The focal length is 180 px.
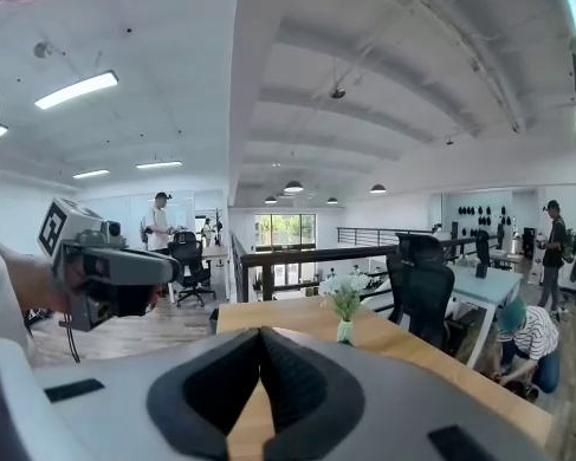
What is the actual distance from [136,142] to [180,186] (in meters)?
1.822

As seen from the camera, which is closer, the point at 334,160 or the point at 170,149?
the point at 170,149

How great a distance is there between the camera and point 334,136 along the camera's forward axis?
482.9cm

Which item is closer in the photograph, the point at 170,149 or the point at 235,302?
the point at 235,302

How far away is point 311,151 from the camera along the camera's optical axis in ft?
17.700

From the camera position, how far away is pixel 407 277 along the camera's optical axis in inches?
39.23

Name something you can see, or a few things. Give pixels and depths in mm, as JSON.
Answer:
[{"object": "railing", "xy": [297, 257], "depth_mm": 1202}, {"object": "vase", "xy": [344, 330], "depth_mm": 552}]

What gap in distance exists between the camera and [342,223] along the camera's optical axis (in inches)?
307.20

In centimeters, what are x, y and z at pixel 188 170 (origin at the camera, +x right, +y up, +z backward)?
(-323.9, 205.0, -524.4)

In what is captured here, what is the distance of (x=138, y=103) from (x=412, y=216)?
8.003m

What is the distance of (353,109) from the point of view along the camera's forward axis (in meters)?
3.549

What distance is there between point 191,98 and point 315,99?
2.444 metres

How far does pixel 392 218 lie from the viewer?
6.260 meters

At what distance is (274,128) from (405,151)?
4430 millimetres

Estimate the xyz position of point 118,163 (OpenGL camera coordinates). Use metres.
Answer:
(-5.257, 2.271, -4.029)

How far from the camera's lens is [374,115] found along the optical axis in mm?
3727

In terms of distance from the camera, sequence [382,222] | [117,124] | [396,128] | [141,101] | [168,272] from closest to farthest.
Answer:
1. [168,272]
2. [141,101]
3. [117,124]
4. [396,128]
5. [382,222]

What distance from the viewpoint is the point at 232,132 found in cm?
162.7
